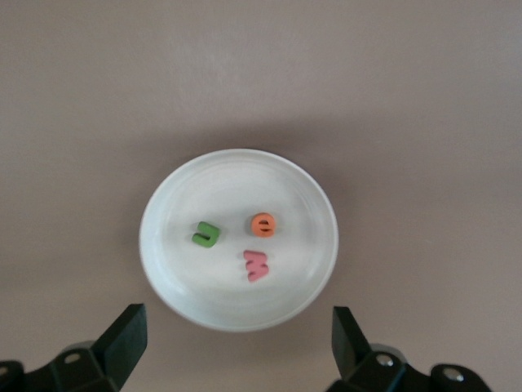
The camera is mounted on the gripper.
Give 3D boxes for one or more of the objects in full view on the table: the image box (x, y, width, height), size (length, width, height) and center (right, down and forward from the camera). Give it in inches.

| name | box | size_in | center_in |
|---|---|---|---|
| white plate | [139, 149, 199, 183] | [7.6, 7.6, 0.9] | [-0.8, 2.0, 13.0] |

